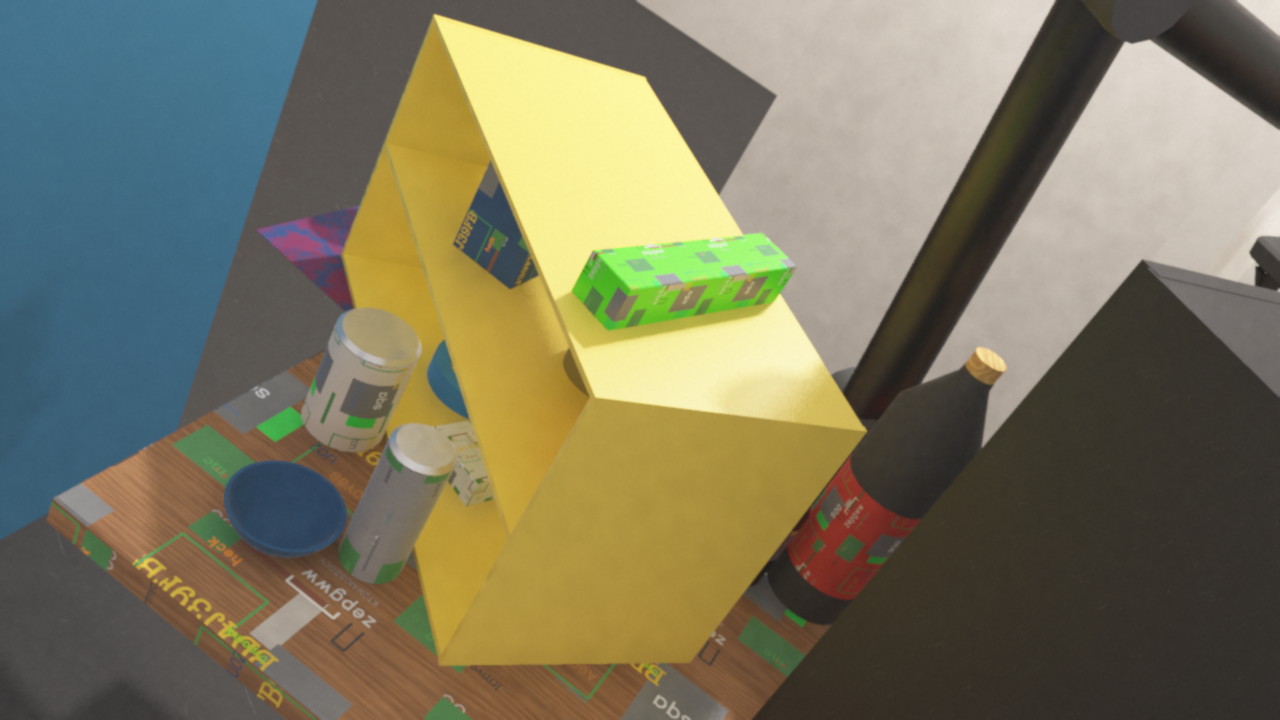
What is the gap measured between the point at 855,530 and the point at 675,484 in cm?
29.6

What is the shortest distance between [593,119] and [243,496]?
1.473 ft

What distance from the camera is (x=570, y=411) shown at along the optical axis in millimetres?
964

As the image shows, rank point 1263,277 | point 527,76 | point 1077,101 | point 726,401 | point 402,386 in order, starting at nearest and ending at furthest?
point 726,401, point 1077,101, point 402,386, point 527,76, point 1263,277

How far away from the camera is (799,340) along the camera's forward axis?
36.58 inches

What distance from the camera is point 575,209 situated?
3.039 ft

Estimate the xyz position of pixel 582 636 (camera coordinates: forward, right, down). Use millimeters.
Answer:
(933, -46, 219)

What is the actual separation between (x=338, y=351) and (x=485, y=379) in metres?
0.13

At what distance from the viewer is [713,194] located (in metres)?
1.07

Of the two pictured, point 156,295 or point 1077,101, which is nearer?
point 1077,101

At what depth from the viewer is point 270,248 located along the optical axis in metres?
2.27

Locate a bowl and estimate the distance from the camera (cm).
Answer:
[284, 508], 93.9 cm

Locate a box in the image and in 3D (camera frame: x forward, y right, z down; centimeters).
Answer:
[681,279], at (83.4, 2.9, -5.7)

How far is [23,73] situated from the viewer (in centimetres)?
107.1

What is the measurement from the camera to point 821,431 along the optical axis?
2.786 feet

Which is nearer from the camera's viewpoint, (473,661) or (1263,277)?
(473,661)

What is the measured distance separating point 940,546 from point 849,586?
11.06 inches

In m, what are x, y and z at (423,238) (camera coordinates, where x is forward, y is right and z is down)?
(1.061, -0.195, -0.109)

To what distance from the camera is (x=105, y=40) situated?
44.65 inches
